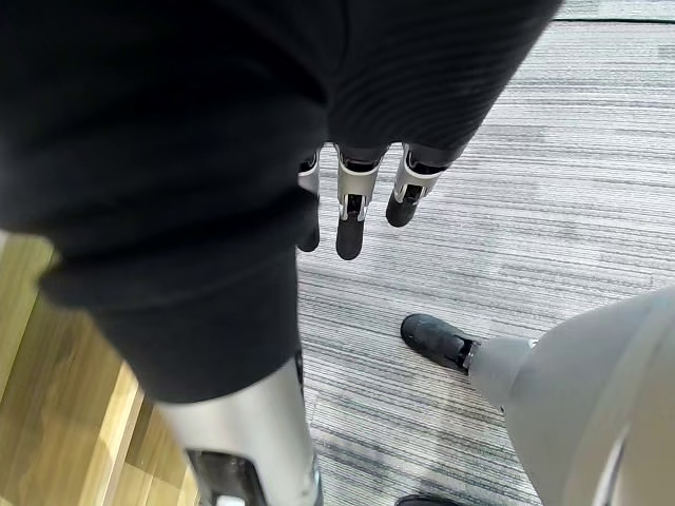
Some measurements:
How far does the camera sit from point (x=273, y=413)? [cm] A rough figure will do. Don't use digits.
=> six centimetres
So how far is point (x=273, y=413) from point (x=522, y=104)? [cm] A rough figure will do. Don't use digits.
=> seventy-two centimetres
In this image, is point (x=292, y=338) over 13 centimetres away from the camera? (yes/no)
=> no
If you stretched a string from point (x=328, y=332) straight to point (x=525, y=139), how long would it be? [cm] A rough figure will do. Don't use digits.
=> fifty centimetres
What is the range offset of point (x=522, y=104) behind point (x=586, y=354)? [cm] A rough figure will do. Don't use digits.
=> forty-four centimetres
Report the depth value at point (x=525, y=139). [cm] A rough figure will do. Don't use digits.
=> fifty-eight centimetres
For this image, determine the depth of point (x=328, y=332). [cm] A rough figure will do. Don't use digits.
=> sixty centimetres
